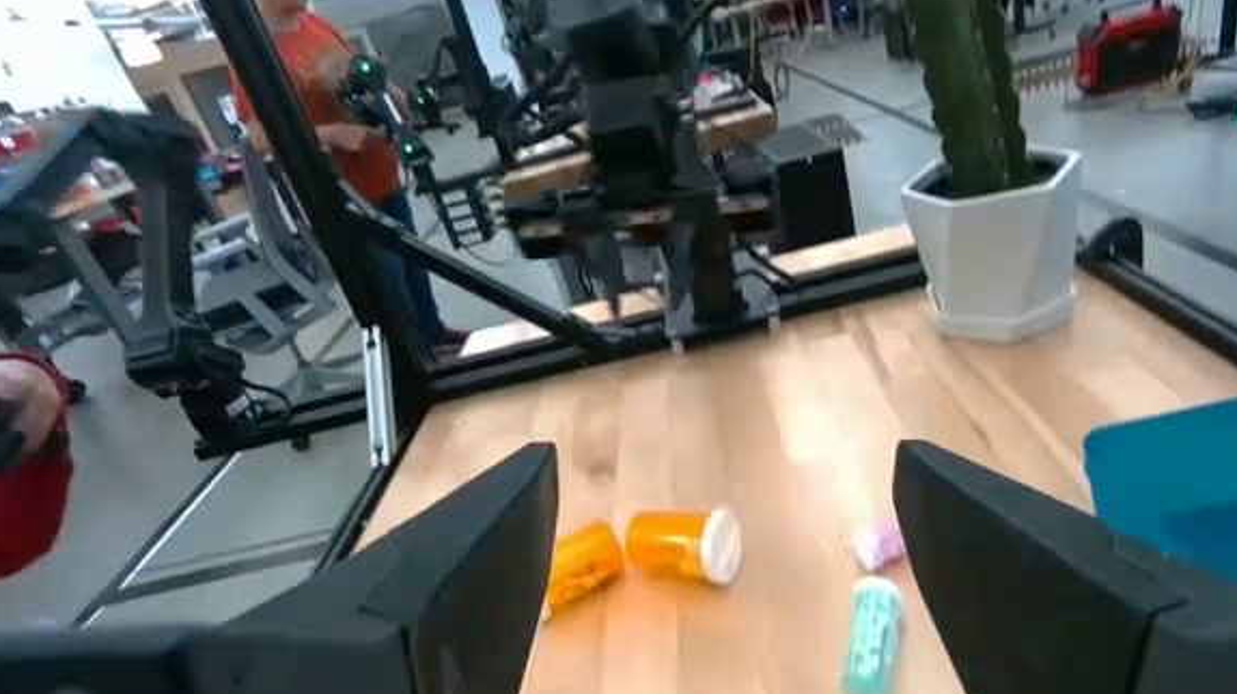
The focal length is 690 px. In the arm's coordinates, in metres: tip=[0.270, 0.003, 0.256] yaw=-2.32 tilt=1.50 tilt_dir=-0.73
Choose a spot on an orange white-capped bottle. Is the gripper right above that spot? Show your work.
Orange white-capped bottle: at (684, 546)
Where the gripper would land: below the picture
Error right in the picture ≈ -0.068 m
Error up in the picture ≈ 0.264 m
Picture right, in the arm's axes = (cos(yaw), sin(yaw)) = (cos(-2.32), sin(-2.32)) = (-0.681, -0.732)
Picture up, in the arm's axes = (-sin(yaw), cos(yaw)) = (0.732, -0.681)
Move = error right × picture right + error up × picture up = -0.068 × (-0.681, -0.732) + 0.264 × (0.732, -0.681) = (0.240, -0.130) m
Target = tip + move = (0.270, 0.003) + (0.240, -0.130) = (0.510, -0.127) m
Distance to move = √(0.240² + (-0.130)²) = 0.273 m
Lined up (within 0.02 m)? 0.273 ≥ 0.02, so no
